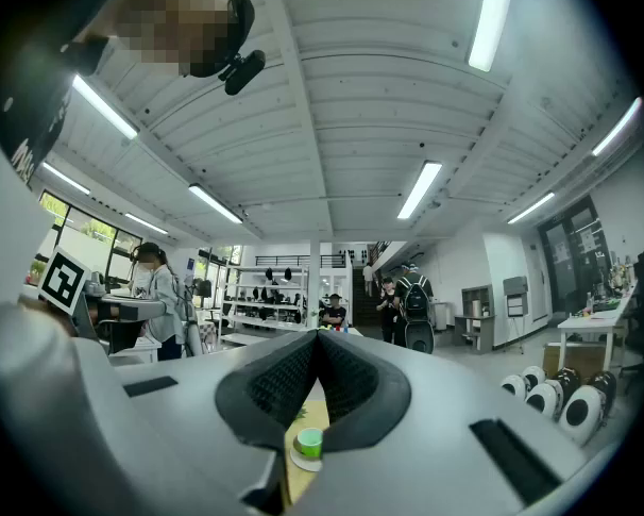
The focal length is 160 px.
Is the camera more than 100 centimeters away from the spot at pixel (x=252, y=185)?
yes
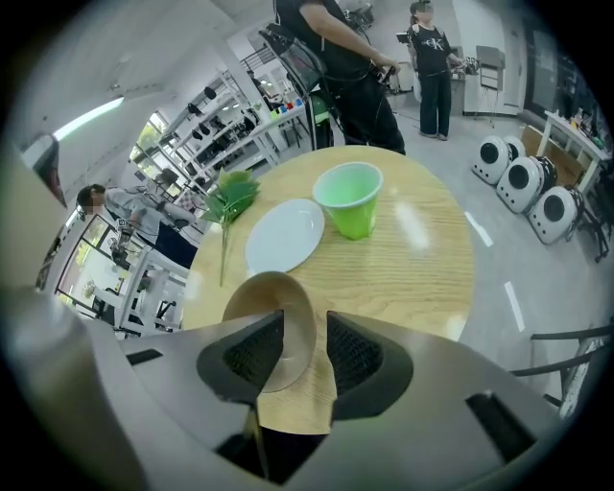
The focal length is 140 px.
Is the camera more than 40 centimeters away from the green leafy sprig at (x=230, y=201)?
no
